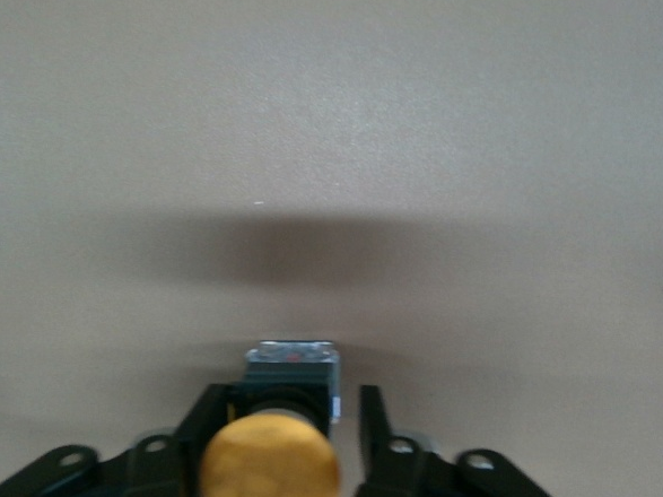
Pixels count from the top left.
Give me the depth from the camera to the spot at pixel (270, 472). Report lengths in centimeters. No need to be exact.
11
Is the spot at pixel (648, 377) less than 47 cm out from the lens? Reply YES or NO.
YES.
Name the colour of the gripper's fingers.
Black.
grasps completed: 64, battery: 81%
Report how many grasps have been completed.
64 grasps have been completed.
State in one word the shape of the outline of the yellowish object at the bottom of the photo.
Round
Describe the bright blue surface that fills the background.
The surface in the background is a plain grey-beige, not bright blue.
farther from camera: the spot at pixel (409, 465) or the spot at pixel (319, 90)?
spot at pixel (319, 90)
